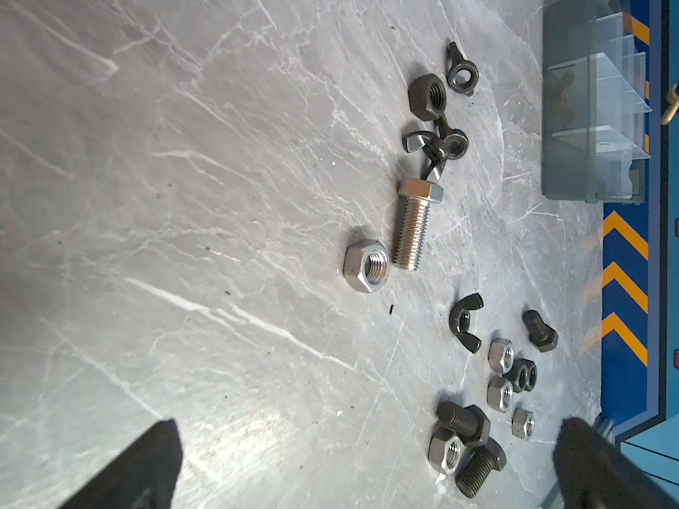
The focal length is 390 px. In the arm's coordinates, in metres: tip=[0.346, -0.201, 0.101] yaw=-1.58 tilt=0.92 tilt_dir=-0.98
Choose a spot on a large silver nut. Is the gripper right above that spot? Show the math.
Large silver nut: pixel (366, 267)
Where the gripper would land: (199, 360)
Gap right in the image: about 0.086 m
Gap up in the image: about 0.027 m
Image right, in the arm's axes = (cos(yaw), sin(yaw)) = (cos(-1.58), sin(-1.58)) = (-0.009, -1.000)
Image up, in the arm's axes = (-sin(yaw), cos(yaw)) = (1.000, -0.009)
Move = gap right * image right + gap up * image up = 0.086 * (-0.009, -1.000) + 0.027 * (1.000, -0.009) = (0.026, -0.086) m
New position = tip + move = (0.346, -0.201) + (0.026, -0.086) = (0.372, -0.287) m
Distance to move = sqrt(0.026^2 + (-0.086)^2) = 0.090 m
Lined up (within 0.02 m)? 0.090 >= 0.02, so no
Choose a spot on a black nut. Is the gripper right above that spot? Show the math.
Black nut: pixel (425, 90)
Where the gripper would land: (199, 360)
Gap right in the image: about 0.131 m
Gap up in the image: about 0.124 m
Image right, in the arm's axes = (cos(yaw), sin(yaw)) = (cos(-1.58), sin(-1.58)) = (-0.009, -1.000)
Image up, in the arm's axes = (-sin(yaw), cos(yaw)) = (1.000, -0.009)
Move = gap right * image right + gap up * image up = 0.131 * (-0.009, -1.000) + 0.124 * (1.000, -0.009) = (0.123, -0.132) m
New position = tip + move = (0.346, -0.201) + (0.123, -0.132) = (0.469, -0.333) m
Distance to move = sqrt(0.123^2 + (-0.132)^2) = 0.180 m
Lined up (within 0.02 m)? 0.180 >= 0.02, so no
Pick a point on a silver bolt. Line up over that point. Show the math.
Silver bolt: pixel (417, 192)
Where the gripper would land: (199, 360)
Gap right in the image: about 0.115 m
Gap up in the image: about 0.065 m
Image right, in the arm's axes = (cos(yaw), sin(yaw)) = (cos(-1.58), sin(-1.58)) = (-0.009, -1.000)
Image up, in the arm's axes = (-sin(yaw), cos(yaw)) = (1.000, -0.009)
Move = gap right * image right + gap up * image up = 0.115 * (-0.009, -1.000) + 0.065 * (1.000, -0.009) = (0.064, -0.116) m
New position = tip + move = (0.346, -0.201) + (0.064, -0.116) = (0.410, -0.317) m
Distance to move = sqrt(0.064^2 + (-0.116)^2) = 0.132 m
Already lined up (within 0.02 m)? 0.132 >= 0.02, so no
